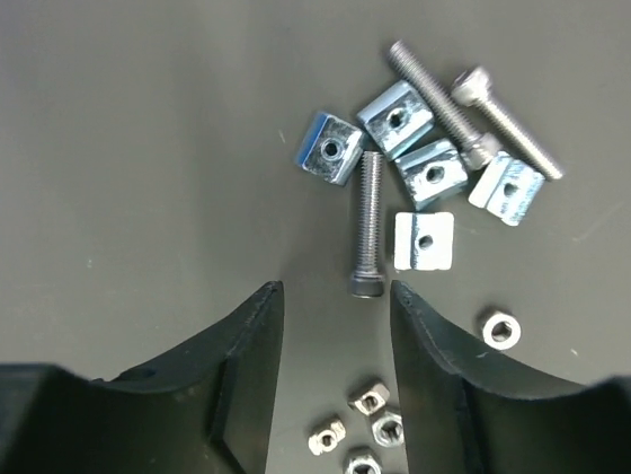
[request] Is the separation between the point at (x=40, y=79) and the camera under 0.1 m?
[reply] No
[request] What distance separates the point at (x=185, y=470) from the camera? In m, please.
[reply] 0.063 m
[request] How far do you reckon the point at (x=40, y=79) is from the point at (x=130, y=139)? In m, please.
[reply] 0.033 m
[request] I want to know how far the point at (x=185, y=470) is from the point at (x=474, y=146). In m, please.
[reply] 0.125 m
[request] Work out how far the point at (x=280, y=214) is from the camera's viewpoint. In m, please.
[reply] 0.152 m
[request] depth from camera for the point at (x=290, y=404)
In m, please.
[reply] 0.164 m
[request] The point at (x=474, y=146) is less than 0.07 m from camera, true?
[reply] No
